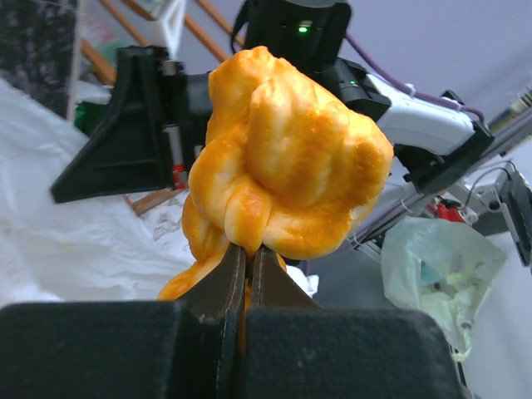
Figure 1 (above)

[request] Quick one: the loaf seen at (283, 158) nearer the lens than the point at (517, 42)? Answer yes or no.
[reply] yes
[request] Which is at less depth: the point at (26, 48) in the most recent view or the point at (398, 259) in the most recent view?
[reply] point at (26, 48) in the most recent view
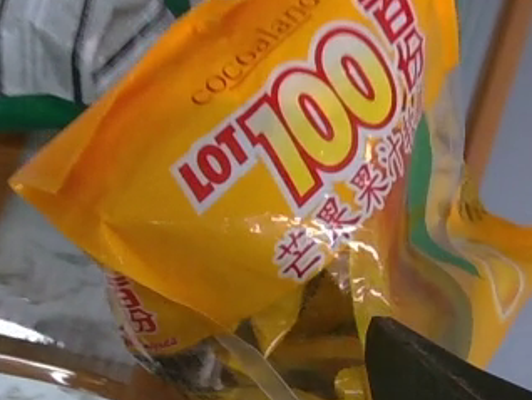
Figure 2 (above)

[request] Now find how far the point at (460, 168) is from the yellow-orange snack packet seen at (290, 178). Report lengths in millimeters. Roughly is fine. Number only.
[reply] 90
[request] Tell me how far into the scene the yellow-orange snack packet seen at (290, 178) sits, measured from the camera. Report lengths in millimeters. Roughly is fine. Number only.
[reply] 147
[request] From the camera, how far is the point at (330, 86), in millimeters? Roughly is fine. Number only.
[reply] 154
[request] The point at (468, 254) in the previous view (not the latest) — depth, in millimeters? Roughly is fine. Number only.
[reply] 861
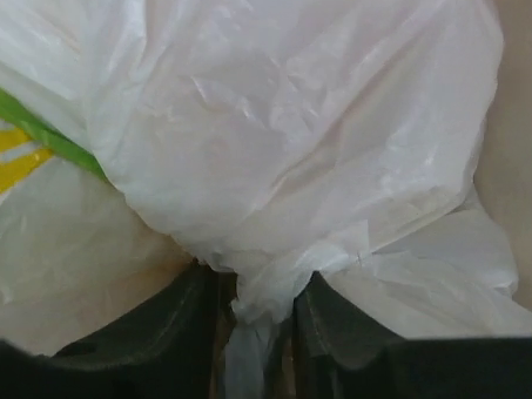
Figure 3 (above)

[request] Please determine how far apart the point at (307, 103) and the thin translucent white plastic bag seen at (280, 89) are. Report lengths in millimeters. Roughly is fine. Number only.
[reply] 8
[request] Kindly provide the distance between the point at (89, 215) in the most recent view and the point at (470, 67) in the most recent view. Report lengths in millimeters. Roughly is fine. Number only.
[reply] 119
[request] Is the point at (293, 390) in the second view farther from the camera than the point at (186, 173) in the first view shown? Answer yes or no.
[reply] no
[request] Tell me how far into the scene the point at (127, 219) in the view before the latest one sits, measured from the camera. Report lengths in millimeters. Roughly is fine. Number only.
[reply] 137
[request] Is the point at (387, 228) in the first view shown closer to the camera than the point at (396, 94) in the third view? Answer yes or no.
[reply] no
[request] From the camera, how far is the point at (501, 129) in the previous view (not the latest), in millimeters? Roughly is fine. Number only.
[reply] 503
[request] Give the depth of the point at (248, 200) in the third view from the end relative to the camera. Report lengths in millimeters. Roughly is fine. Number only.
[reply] 116
